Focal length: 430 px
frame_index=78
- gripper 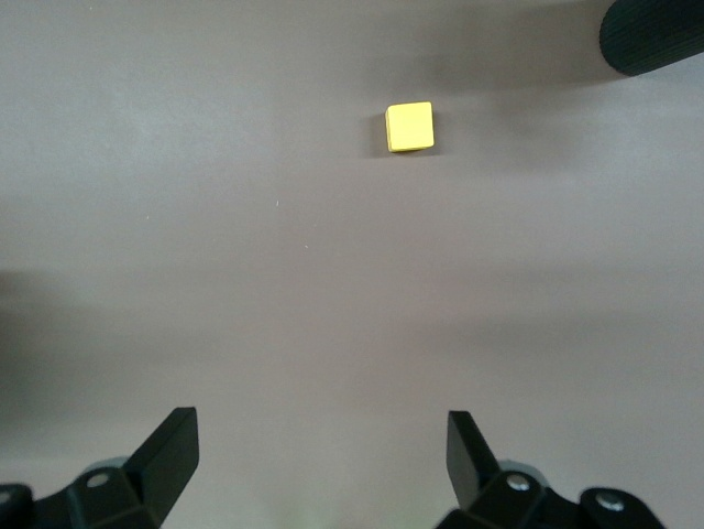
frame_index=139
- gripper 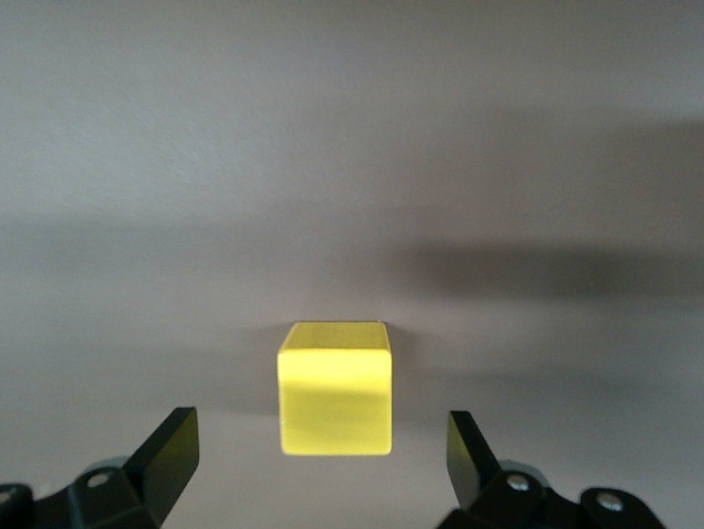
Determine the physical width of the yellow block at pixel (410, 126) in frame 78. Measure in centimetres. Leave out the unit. 5.5
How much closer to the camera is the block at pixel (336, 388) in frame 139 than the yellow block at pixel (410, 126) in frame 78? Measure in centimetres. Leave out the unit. 30.2
